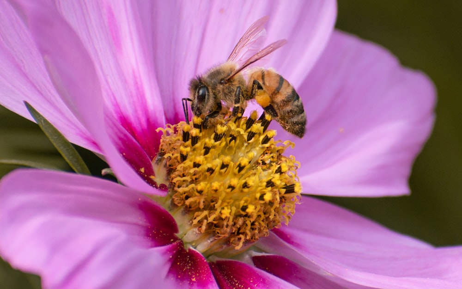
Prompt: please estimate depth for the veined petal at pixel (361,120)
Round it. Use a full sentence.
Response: Relative to the camera, the veined petal at pixel (361,120) sits at a depth of 12 cm.

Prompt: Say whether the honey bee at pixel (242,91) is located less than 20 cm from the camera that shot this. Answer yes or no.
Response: Yes.

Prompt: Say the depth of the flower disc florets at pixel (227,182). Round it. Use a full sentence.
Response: From the viewpoint of this photo, the flower disc florets at pixel (227,182) is 9 cm away.

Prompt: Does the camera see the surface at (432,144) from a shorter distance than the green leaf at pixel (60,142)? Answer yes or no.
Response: No.

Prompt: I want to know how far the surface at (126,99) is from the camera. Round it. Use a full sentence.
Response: The surface at (126,99) is at a depth of 10 cm.

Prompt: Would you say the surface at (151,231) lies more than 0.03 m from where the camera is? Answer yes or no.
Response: Yes.

